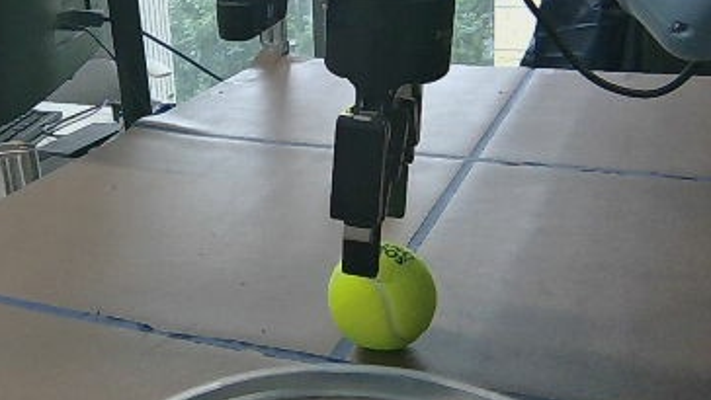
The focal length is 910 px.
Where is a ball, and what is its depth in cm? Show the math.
Position in the image: (381, 311)
Edges: (337, 321), (433, 277)
Size in pixels = √((433 − 337)² + (321 − 277)²) = 106 px
Real size ≈ 6.5 cm
Distance = focal length × real size / size in pixels = 910 × 6.5 / 106 = 55.8 cm
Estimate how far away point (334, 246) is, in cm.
72.8
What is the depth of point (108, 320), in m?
0.630
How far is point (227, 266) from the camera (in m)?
0.703
